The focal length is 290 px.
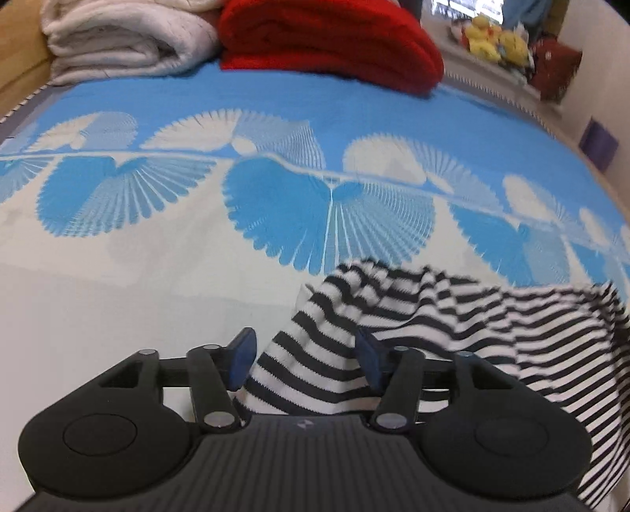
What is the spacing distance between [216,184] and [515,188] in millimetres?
536

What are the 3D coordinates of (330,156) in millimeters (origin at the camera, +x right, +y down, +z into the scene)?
(29, -151, 394)

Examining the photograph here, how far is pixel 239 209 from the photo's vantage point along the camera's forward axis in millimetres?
304

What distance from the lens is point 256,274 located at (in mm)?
259

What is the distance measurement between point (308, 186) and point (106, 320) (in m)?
0.264

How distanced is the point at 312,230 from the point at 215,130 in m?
0.245

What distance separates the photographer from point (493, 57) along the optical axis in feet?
2.831

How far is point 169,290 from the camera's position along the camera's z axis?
0.772 ft

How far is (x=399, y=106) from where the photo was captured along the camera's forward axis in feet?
1.902

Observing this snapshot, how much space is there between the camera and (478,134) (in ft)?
1.918

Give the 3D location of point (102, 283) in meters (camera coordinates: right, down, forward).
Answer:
(-0.196, 0.018, 0.225)

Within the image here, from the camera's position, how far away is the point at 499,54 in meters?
0.864

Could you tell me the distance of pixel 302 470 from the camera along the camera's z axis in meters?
0.046

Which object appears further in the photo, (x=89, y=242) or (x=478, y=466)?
(x=89, y=242)

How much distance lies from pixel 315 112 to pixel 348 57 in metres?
0.267

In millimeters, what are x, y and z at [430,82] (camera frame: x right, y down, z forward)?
(317, -477, 616)

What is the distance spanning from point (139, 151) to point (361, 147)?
1.102ft

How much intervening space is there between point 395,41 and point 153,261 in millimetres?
677

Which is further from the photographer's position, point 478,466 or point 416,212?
point 416,212

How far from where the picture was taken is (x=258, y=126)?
0.420 m

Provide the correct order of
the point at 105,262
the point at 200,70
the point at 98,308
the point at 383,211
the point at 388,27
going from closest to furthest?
the point at 98,308 < the point at 105,262 < the point at 383,211 < the point at 388,27 < the point at 200,70

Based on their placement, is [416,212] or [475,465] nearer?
[475,465]

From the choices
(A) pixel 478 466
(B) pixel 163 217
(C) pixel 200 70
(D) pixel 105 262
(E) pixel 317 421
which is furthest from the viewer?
(C) pixel 200 70
